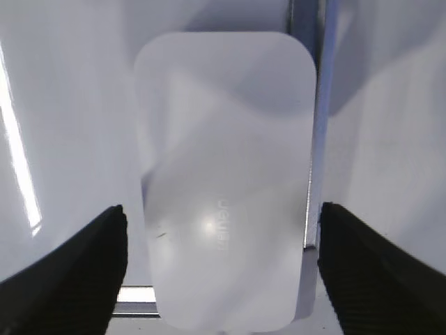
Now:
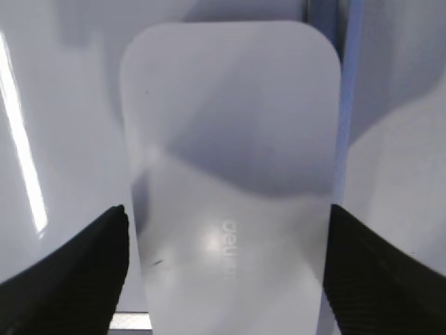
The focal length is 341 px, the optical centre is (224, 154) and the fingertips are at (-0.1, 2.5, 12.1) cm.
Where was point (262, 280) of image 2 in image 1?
[250, 254]
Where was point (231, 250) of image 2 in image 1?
[225, 224]
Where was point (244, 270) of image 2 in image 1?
[235, 244]
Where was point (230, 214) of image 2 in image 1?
[223, 194]
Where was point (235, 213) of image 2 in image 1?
[228, 194]
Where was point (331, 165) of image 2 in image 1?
[307, 158]
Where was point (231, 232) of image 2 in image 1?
[225, 208]
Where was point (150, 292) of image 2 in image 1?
[155, 263]
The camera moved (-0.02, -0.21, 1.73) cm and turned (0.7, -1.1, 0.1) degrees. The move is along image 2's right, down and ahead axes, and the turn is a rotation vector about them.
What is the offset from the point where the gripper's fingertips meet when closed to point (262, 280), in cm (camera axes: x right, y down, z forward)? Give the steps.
Match in image 1: (250, 254)
Lens distortion: small
Without the rotation = (250, 254) rotated by (-0.7, 1.1, -0.1) degrees = (257, 259)
Parallax in y = 259 − 280 = -21 px
Pixels from centre = 259 − 154 = 105 px
Depth = (focal length × move down − pixels from centre × move ahead) / parallax = (341 × (-0.21) − 105 × 1.73) / (-21) = (-71.61 − 181.65) / (-21) = -253.26 / (-21) = 12.1 cm
Right of the camera = (x − centre x) × depth / focal length = (262 − 224) × 12.1 / 341 = 1.3 cm
Down from the camera = (y − centre y) × depth / focal length = (280 − 154) × 12.1 / 341 = 4.5 cm
From the fingertips = (right, down, depth) − fingertips = (1.3, 4.5, 12.1) − (-0.1, 2.5, 12.1) = (1.4, 2.0, 0.0) cm
Between the fingers? maybe
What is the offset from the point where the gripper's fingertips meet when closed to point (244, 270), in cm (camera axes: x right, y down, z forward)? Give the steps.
Match in image 1: (235, 244)
Lens distortion: small
Without the rotation = (235, 244) rotated by (-0.7, 1.1, -0.1) degrees = (242, 249)
Parallax in y = 249 − 270 = -21 px
Pixels from centre = 249 − 154 = 95 px
Depth = (focal length × move down − pixels from centre × move ahead) / parallax = (341 × (-0.21) − 95 × 1.73) / (-21) = (-71.61 − 164.35) / (-21) = -235.96 / (-21) = 11.2 cm
Right of the camera = (x − centre x) × depth / focal length = (244 − 224) × 11.2 / 341 = 0.7 cm
Down from the camera = (y − centre y) × depth / focal length = (270 − 154) × 11.2 / 341 = 3.8 cm
From the fingertips = (right, down, depth) − fingertips = (0.7, 3.8, 11.2) − (-0.1, 2.5, 12.1) = (0.8, 1.3, -0.9) cm
Between the fingers? yes
